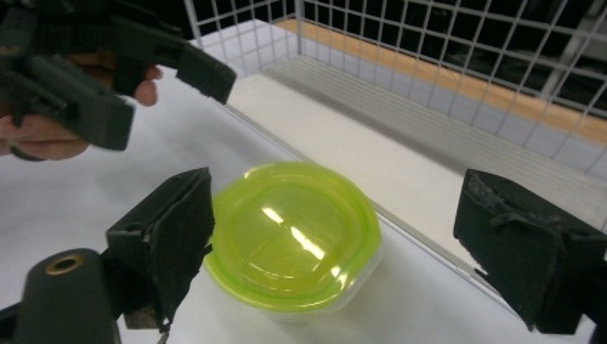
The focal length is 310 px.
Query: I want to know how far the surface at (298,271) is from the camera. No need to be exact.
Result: 17 cm
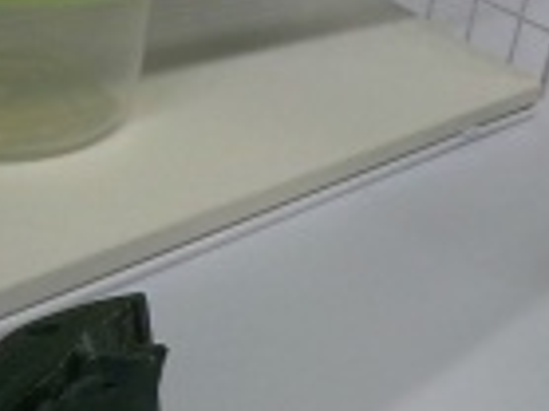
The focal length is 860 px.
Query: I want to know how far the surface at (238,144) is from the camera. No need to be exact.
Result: 31 cm
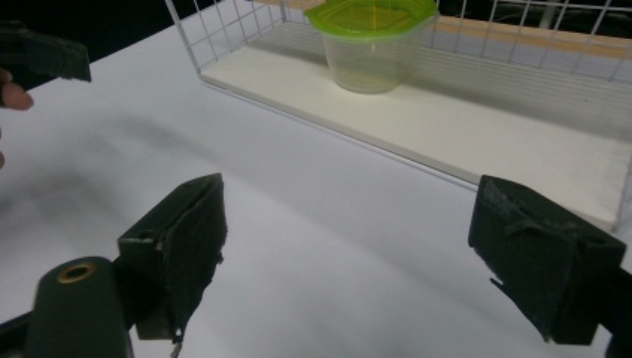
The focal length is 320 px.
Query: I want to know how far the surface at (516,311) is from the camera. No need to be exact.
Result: 17 cm
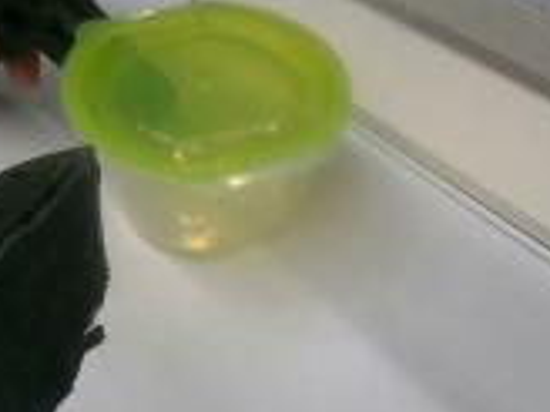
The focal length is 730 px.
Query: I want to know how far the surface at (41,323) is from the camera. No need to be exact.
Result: 8 cm
